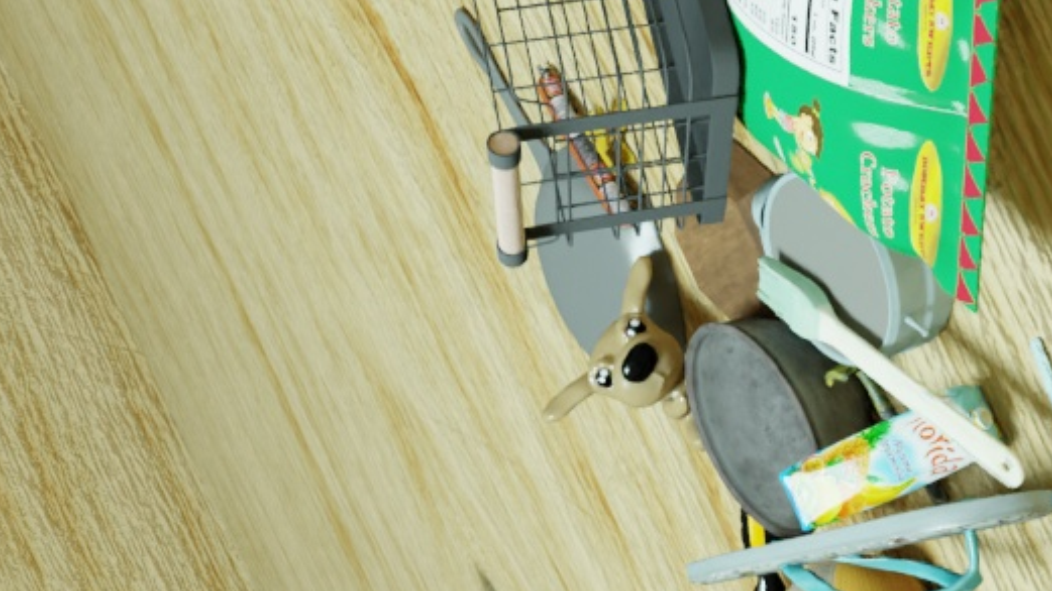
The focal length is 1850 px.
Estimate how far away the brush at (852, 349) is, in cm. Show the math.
Opposite edges: (758, 265), (1018, 488)
Physical size across the line of sight ~ 18.7 cm
Size in the image = sqrt((1018 - 758)**2 + (488 - 265)**2) = 343 px
Depth = focal length * physical size / size in the image = 1850 * 18.7 / 343 = 100.9 cm
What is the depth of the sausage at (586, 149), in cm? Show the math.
Opposite edges: (541, 69), (620, 213)
Physical size across the line of sight ~ 11.5 cm
Size in the image = sqrt((620 - 541)**2 + (213 - 69)**2) = 164 px
Depth = focal length * physical size / size in the image = 1850 * 11.5 / 164 = 129.7 cm
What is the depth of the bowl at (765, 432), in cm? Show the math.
Opposite edges: (701, 326), (854, 434)
Physical size across the line of sight ~ 11.7 cm
Size in the image = sqrt((854 - 701)**2 + (434 - 326)**2) = 187 px
Depth = focal length * physical size / size in the image = 1850 * 11.7 / 187 = 115.7 cm
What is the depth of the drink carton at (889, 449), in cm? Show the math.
Opposite edges: (792, 506), (991, 412)
Physical size across the line of sight ~ 12.4 cm
Size in the image = sqrt((991 - 792)**2 + (506 - 412)**2) = 220 px
Depth = focal length * physical size / size in the image = 1850 * 12.4 / 220 = 104.3 cm
